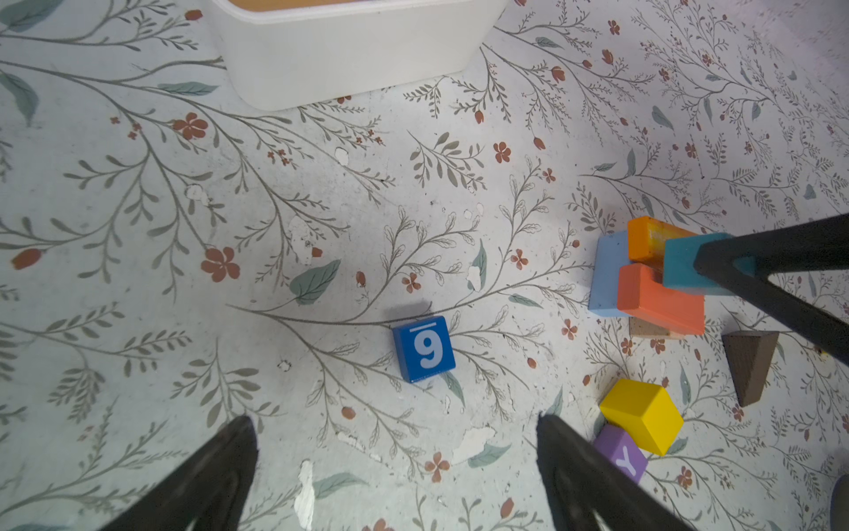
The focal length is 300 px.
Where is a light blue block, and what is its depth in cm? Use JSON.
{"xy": [611, 253], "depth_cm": 23.1}
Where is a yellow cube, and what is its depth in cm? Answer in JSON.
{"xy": [638, 408], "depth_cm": 19.9}
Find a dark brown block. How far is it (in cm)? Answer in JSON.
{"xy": [750, 345], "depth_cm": 25.7}
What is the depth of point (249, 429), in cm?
9.4
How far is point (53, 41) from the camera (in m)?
0.156
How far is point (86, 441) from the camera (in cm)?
13.3
